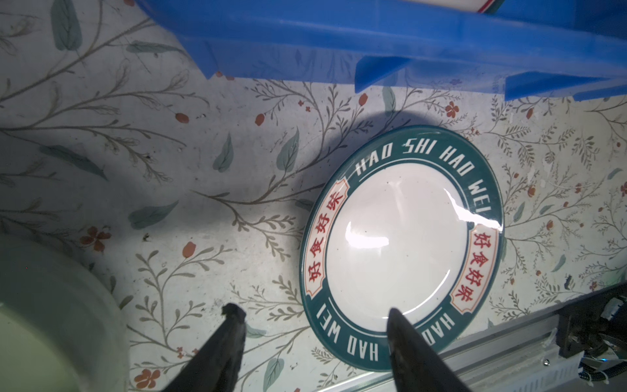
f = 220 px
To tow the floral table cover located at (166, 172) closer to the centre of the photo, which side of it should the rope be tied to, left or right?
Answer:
Right
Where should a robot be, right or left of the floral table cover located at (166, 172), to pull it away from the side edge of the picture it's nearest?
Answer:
Right
